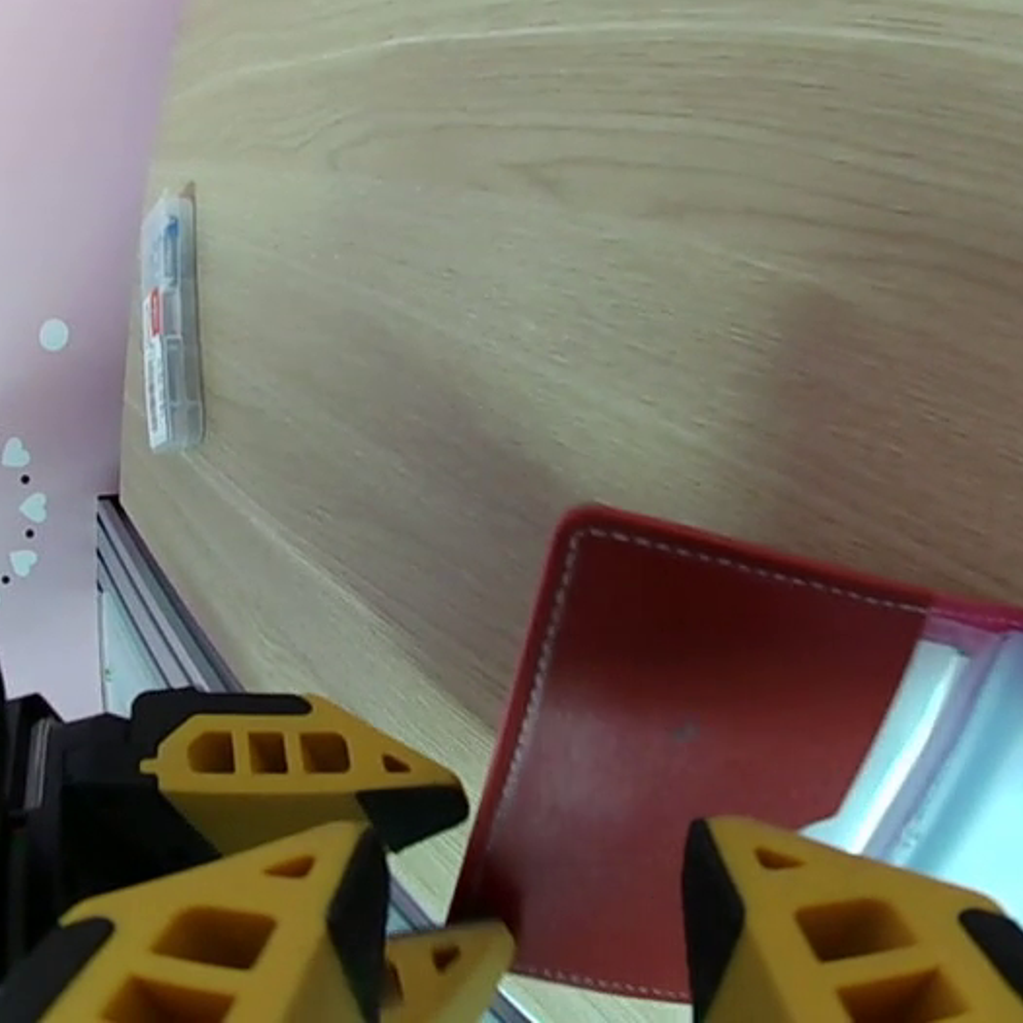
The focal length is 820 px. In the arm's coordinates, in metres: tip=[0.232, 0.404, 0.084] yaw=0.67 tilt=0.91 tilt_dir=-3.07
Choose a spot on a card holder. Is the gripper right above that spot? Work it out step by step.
Card holder: pixel (705, 675)
Spot straight below the gripper: (733, 761)
Offset right in the image ~ -0.002 m
Offset up in the image ~ 0.015 m
Image right, in the arm's axes = (cos(yaw), sin(yaw)) = (cos(0.67), sin(0.67)) = (0.784, 0.621)
Image up, in the arm's axes = (-sin(yaw), cos(yaw)) = (-0.621, 0.784)
Move = offset right * image right + offset up * image up = -0.002 * (0.784, 0.621) + 0.015 * (-0.621, 0.784) = (-0.011, 0.011) m
Goal = tip + move = (0.232, 0.404) + (-0.011, 0.011) = (0.221, 0.415) m
Length of the move = sqrt((-0.011)**2 + 0.011**2) = 0.016 m
Lined up (within 0.02 m)? 0.016 < 0.02, so yes
